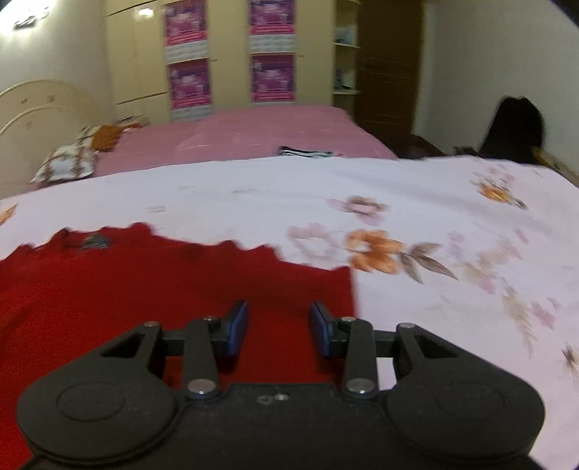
Tell me the distance from the viewpoint to point column 385, row 38.
Answer: Close to 2.18 metres.
Is point column 112, row 162 in front of point column 228, row 116, as seen from the camera? Return a boolean.
Answer: true
Distance of point column 411, row 65 from the lens?
Answer: It's about 2.38 metres away.
